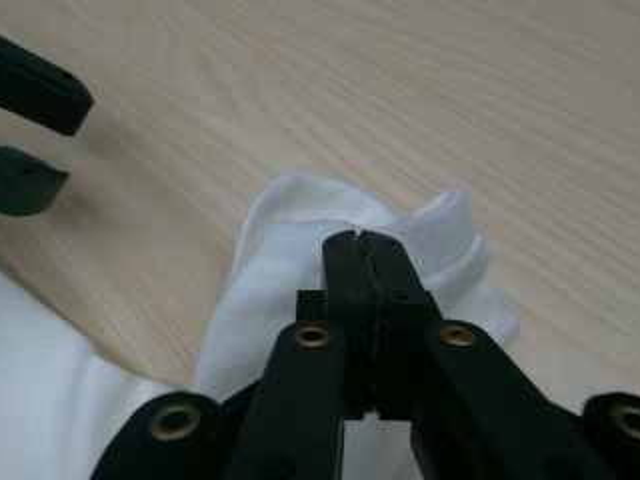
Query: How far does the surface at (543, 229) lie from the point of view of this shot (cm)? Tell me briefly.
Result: I'd say 18.9 cm.
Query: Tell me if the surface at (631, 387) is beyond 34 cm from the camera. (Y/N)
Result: N
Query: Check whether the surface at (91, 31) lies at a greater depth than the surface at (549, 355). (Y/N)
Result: Y
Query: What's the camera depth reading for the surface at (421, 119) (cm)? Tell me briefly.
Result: Estimated at 22.3 cm.
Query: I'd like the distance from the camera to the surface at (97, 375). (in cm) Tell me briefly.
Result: 14.7 cm, roughly.
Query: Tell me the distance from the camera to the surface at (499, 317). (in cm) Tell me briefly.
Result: About 16.0 cm.
